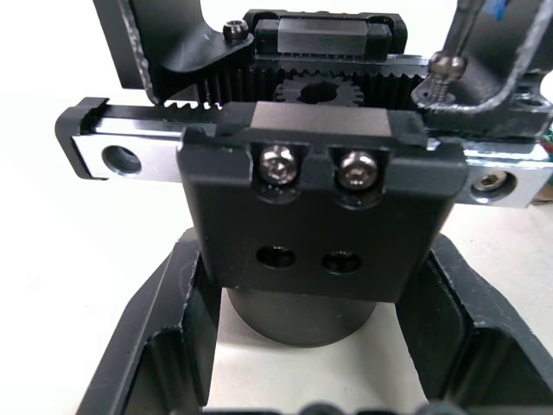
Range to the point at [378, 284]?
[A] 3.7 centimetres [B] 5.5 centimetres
B
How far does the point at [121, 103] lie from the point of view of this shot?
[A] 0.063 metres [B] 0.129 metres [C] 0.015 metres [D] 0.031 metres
A
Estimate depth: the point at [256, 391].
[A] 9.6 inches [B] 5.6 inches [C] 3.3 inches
C
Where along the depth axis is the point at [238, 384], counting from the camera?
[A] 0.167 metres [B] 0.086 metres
B
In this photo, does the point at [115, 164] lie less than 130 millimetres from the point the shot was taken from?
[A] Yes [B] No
A
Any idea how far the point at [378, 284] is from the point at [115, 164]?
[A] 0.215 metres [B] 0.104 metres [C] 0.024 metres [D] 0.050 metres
D
